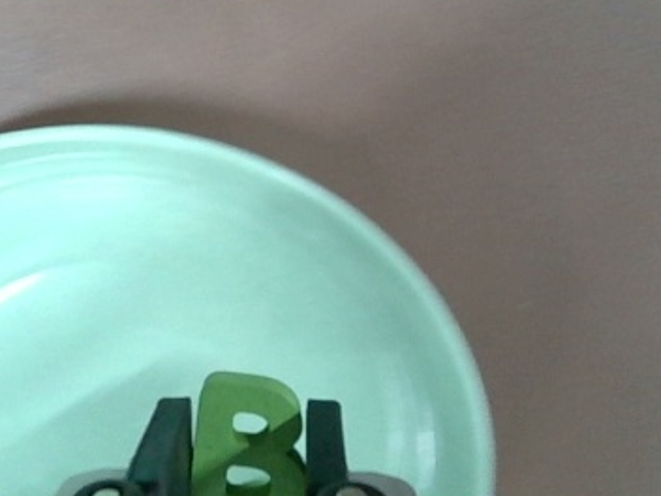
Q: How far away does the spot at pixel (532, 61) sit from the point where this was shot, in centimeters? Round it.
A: 20 centimeters
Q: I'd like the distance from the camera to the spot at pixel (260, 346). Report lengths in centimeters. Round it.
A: 21 centimeters
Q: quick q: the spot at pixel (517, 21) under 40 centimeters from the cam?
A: yes
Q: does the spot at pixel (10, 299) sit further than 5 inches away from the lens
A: yes
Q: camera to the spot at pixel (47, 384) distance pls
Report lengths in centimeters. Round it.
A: 20 centimeters
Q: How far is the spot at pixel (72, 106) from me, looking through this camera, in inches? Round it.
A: 7 inches
